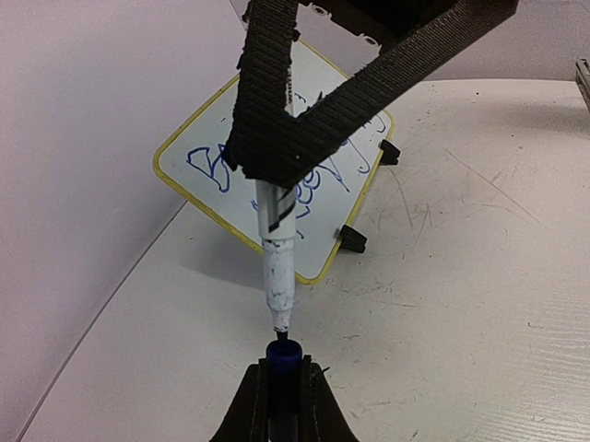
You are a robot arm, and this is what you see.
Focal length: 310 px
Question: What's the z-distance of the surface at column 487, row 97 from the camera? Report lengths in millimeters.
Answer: Around 442 millimeters.

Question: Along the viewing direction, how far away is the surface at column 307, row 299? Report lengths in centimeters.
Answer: 33 centimeters.

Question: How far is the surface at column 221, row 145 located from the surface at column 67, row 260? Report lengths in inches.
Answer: Close to 16 inches.

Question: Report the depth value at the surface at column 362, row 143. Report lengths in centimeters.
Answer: 40 centimeters from the camera.

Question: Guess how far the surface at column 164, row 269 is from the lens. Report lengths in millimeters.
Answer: It's about 487 millimeters away.

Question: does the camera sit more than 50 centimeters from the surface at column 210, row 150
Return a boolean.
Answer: false

